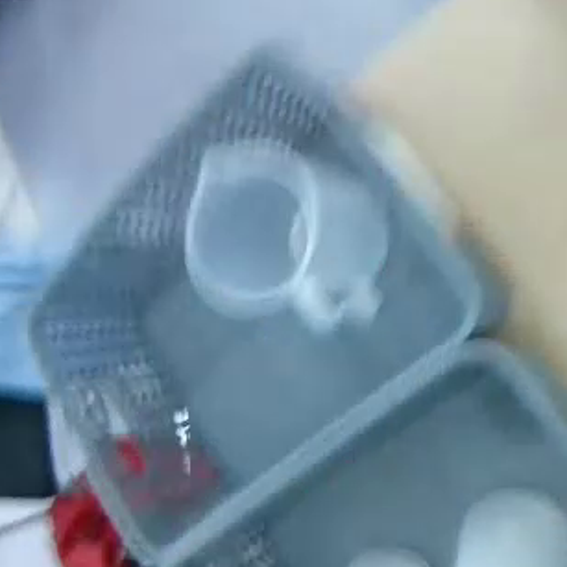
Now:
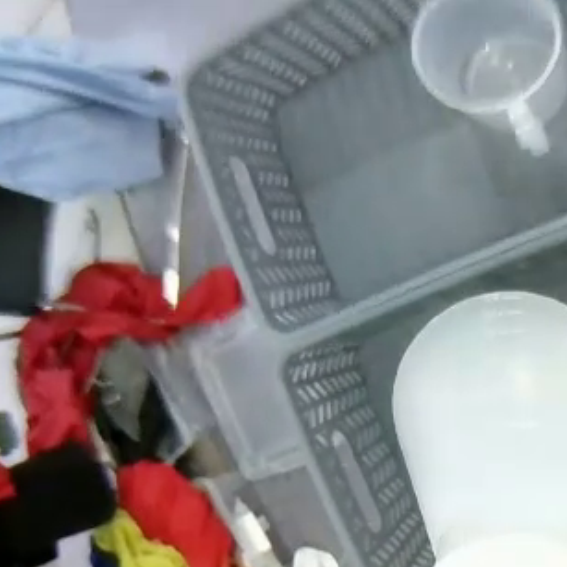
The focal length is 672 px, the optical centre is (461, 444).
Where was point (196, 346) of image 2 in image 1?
hidden
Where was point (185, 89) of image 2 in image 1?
[32, 328]
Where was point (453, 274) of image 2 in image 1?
[277, 479]
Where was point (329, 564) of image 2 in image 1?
out of view
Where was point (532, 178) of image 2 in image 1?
[380, 333]
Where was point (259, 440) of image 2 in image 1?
out of view
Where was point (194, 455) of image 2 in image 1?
out of view
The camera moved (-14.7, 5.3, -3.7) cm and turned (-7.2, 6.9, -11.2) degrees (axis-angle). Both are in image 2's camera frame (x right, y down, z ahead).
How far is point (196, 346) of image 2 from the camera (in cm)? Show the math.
Match in image 1: hidden, so can't triangulate
Depth by eye ≈ 157.9 cm
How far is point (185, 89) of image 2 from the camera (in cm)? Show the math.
Match in image 1: (32, 328)
Lens distortion: too large to triangulate
Depth by eye ≈ 41.5 cm
